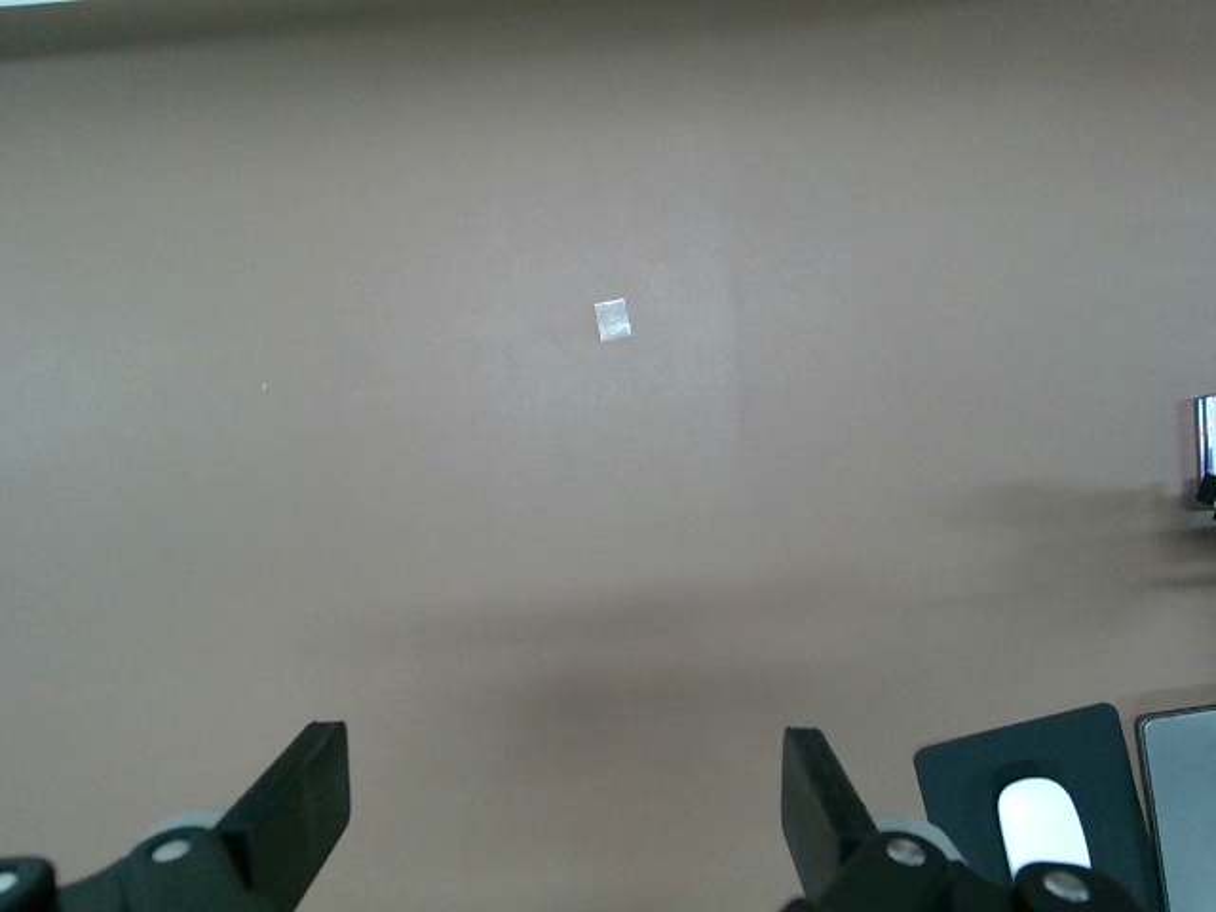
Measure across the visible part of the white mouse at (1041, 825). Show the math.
True size ≈ 5.7 cm
Edge pixels: (1001, 834), (1078, 818)
Apparent size = √((1078 − 1001)² + (834 − 818)²) = 79 px
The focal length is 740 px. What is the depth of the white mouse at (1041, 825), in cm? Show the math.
Distance from the camera = focal length × true size ÷ apparent size = 740 × 5.7 ÷ 79 = 53.4 cm
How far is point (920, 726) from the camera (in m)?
0.569
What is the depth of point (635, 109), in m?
0.561
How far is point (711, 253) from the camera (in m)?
0.563
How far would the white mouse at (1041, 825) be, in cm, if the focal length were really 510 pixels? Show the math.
Distance from the camera = focal length × true size ÷ apparent size = 510 × 5.7 ÷ 79 = 36.8 cm
